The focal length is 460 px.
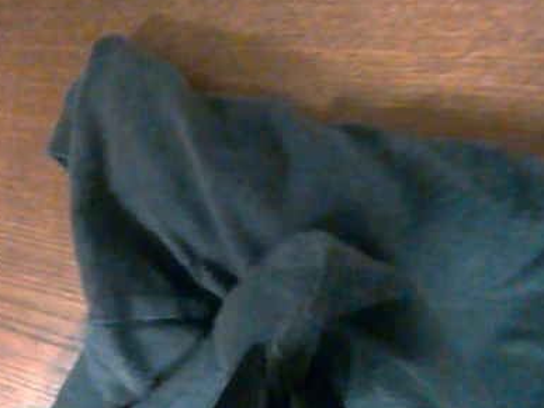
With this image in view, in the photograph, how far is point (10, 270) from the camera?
0.19 metres

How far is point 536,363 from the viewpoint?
117 millimetres

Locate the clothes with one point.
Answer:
[297,289]

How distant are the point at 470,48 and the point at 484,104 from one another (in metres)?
0.02

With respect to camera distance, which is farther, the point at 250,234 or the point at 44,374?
the point at 44,374

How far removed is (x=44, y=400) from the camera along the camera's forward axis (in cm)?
18.4

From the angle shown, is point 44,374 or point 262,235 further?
point 44,374

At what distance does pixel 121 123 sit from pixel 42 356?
0.348 ft

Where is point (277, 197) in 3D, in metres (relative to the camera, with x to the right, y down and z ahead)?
(0.002, -0.002, 0.125)

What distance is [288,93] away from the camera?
150mm

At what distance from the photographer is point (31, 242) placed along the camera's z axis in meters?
0.19

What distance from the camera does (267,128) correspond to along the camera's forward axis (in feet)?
0.44

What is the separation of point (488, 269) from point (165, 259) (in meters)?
0.09

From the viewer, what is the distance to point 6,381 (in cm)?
19.2

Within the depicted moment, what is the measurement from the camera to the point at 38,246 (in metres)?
0.19

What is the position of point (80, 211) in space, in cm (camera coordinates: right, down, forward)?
(-6.1, 0.2, 14.7)

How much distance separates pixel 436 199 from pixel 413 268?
0.02 meters
